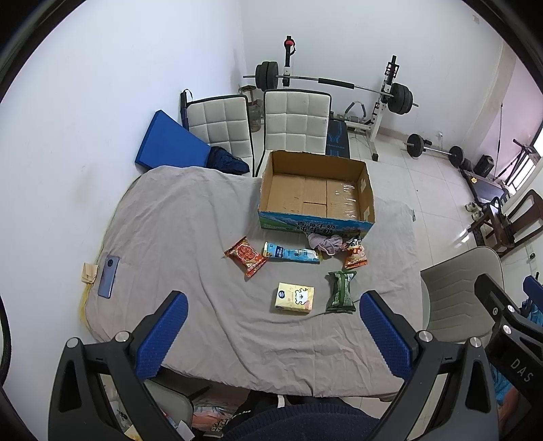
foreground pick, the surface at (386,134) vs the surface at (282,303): The surface at (282,303).
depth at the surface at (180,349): 16 in.
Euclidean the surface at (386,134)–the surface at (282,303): 88 in.
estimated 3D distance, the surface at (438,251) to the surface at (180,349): 66 in.
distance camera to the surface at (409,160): 67 in.
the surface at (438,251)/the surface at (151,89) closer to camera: The surface at (151,89).
